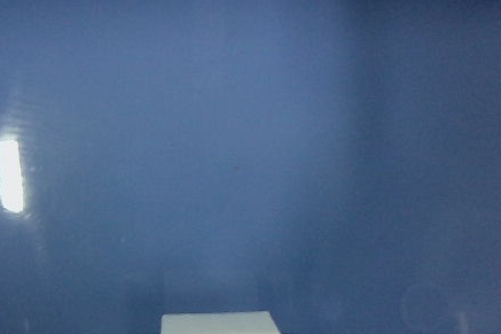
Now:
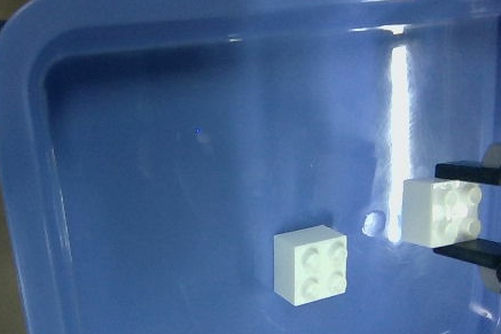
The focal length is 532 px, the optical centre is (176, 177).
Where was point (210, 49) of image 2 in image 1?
out of view
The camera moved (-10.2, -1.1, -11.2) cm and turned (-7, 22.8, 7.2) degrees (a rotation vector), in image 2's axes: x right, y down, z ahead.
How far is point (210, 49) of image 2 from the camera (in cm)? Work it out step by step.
Same point in image 1: out of view, so can't triangulate
Depth ≈ 24.0 cm
